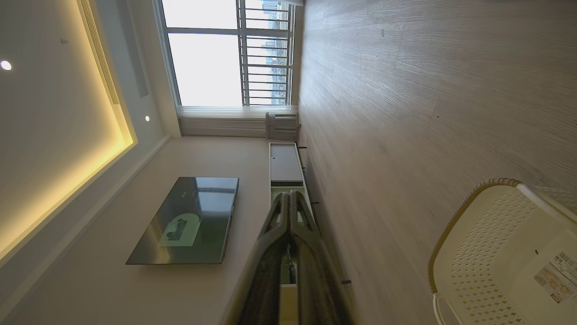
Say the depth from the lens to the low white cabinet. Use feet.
8.0 ft.
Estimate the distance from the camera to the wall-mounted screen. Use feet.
6.6 ft.
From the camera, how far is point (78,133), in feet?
7.6 ft.
